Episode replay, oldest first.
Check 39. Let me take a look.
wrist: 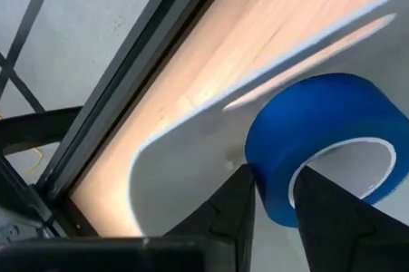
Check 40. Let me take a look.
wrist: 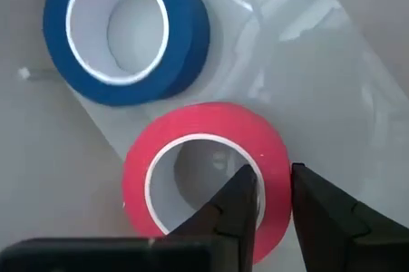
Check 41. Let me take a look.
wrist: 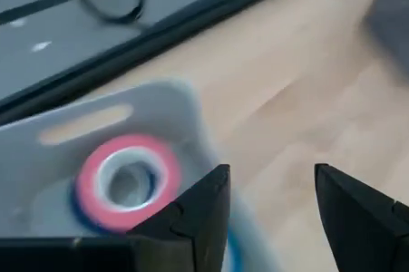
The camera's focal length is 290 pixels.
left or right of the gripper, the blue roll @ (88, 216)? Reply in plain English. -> Easy: left.
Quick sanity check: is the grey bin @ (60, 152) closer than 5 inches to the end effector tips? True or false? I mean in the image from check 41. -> false
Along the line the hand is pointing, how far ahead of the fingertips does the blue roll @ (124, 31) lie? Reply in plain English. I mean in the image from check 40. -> Looks like 1.6 inches.
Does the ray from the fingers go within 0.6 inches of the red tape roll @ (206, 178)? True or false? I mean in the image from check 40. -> false
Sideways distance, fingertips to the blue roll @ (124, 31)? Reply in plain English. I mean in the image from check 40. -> It's 2.5 inches to the left.
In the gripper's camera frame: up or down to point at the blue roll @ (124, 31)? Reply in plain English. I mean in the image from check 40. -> The answer is up.
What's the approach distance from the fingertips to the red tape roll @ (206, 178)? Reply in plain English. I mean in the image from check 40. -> About 0.9 inches along the axis.
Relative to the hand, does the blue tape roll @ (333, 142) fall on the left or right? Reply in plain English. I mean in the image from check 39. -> It's right for the blue tape roll @ (333, 142).
